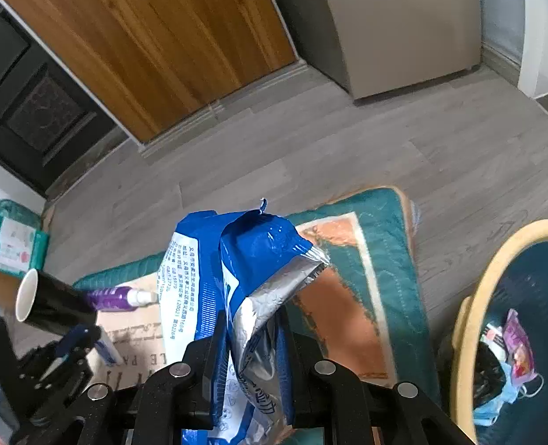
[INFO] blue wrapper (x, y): (240, 276)
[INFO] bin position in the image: (470, 334)
